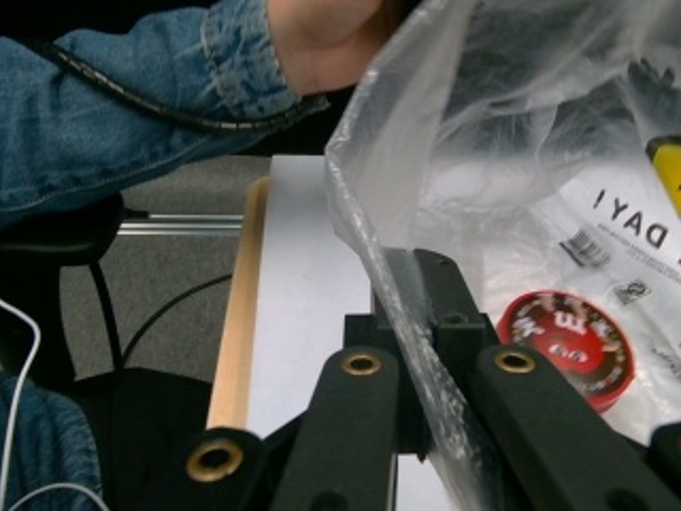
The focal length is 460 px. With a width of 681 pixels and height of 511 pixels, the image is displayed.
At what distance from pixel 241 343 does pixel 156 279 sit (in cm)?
98.8

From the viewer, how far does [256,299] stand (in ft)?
1.08

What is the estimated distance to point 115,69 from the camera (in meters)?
0.30

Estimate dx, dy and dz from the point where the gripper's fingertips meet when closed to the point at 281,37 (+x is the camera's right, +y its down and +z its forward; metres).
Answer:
(-0.051, -0.136, 0.165)

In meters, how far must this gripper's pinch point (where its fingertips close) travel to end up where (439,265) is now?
0.01

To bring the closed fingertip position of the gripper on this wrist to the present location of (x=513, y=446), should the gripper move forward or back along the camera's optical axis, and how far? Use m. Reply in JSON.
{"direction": "back", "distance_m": 0.053}

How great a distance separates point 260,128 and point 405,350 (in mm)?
262

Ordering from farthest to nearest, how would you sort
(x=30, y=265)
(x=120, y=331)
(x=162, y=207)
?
(x=162, y=207)
(x=120, y=331)
(x=30, y=265)

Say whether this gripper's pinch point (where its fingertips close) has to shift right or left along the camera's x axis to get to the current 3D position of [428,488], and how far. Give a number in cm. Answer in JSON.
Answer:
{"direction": "right", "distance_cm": 3.0}

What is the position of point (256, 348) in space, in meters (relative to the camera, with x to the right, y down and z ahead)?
(-0.052, 0.058, 0.294)

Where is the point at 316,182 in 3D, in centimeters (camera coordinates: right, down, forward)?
(-2.1, -6.4, 40.8)

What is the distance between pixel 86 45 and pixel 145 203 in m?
1.20

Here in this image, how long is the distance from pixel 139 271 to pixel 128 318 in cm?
14.2

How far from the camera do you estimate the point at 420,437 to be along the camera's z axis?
0.08 meters

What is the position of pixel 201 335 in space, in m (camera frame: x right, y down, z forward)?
(-0.323, 0.187, 1.105)

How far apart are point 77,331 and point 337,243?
0.97 meters

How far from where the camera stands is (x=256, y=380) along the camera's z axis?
278 mm

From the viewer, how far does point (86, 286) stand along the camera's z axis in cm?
118.4

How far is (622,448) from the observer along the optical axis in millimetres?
52

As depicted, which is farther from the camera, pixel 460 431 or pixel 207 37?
pixel 207 37

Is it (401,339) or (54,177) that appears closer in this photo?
(401,339)

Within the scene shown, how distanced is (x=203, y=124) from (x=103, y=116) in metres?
0.06

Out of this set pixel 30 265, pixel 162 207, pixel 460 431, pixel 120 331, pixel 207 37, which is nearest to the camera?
pixel 460 431

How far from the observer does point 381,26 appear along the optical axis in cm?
27.8

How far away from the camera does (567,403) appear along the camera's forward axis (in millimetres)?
61

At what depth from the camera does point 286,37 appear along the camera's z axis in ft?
0.91
